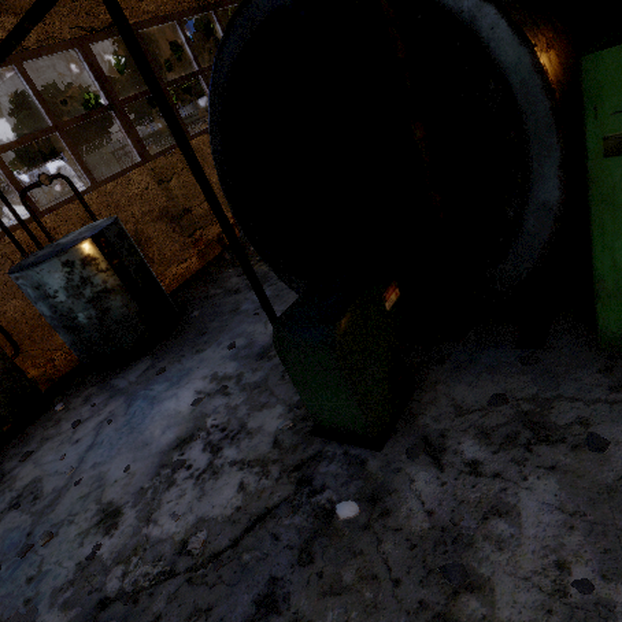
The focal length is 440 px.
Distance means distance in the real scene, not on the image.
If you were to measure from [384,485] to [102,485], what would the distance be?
3489 mm

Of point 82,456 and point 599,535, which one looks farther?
point 82,456

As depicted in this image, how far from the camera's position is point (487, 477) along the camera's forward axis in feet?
11.0

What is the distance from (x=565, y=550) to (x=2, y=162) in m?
9.65

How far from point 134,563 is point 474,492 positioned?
3101 mm

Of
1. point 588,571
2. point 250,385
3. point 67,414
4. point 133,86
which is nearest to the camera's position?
point 588,571

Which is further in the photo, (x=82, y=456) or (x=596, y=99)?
(x=82, y=456)

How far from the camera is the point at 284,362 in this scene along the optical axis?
13.2 ft

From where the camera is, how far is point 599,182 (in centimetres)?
322

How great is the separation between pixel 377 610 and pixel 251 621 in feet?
3.12

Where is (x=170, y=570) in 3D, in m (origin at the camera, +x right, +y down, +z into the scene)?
(-1.23, 2.28, 3.72)

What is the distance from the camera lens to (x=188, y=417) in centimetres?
563

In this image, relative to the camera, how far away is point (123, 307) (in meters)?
7.48

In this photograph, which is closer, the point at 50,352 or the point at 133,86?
the point at 50,352

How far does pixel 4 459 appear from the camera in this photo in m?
6.56

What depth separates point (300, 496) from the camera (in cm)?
387

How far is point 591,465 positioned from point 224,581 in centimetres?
296

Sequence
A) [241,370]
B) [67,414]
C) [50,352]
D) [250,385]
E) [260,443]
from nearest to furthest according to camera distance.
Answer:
[260,443]
[250,385]
[241,370]
[67,414]
[50,352]

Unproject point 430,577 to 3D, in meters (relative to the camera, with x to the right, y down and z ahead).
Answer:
(0.81, 1.82, 2.88)

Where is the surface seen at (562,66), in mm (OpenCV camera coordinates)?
(1812, -1751, 3258)

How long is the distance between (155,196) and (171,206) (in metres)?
0.44

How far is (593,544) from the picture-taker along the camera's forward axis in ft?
8.81

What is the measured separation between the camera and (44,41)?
8390mm
